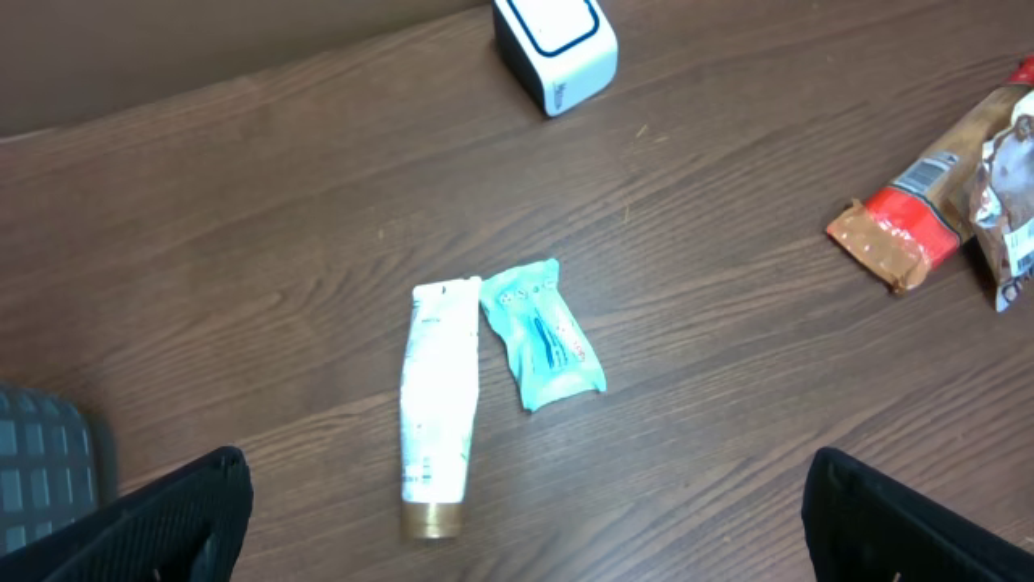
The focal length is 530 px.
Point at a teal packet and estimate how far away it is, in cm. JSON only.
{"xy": [554, 364], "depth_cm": 45.3}
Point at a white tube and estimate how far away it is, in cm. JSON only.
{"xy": [440, 369], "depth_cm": 44.7}
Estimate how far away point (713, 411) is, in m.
0.467
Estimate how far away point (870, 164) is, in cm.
53.5
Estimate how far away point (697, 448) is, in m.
0.458
